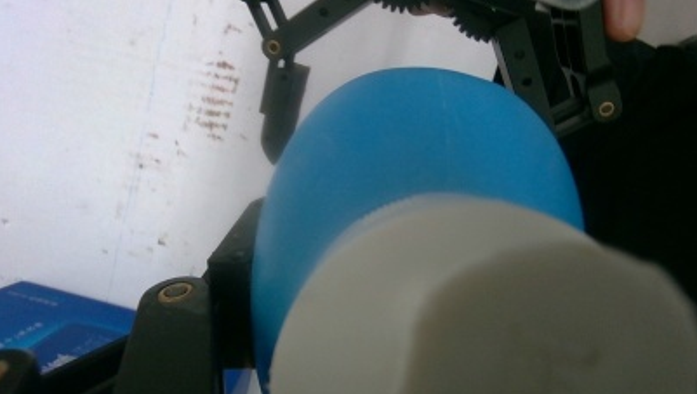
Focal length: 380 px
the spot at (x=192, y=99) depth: 0.35 m
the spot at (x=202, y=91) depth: 0.35 m
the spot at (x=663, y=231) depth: 0.36 m
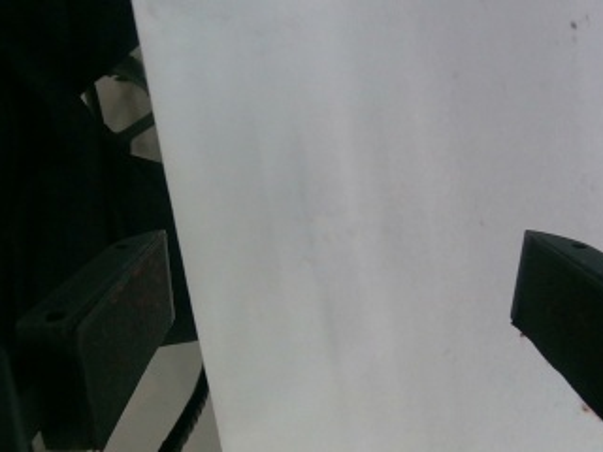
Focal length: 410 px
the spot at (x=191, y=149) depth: 0.20 m
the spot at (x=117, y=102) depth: 0.85 m
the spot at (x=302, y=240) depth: 0.19 m
